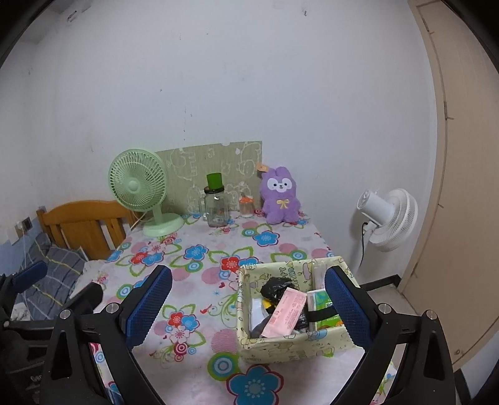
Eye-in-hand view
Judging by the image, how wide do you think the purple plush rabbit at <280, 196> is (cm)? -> about 12.7 cm
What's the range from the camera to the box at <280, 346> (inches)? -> about 7.9 in
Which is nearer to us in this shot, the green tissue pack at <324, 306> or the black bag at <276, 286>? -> the green tissue pack
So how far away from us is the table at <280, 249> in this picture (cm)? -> about 53.7 cm
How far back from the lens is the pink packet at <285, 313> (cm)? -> about 25.9 cm
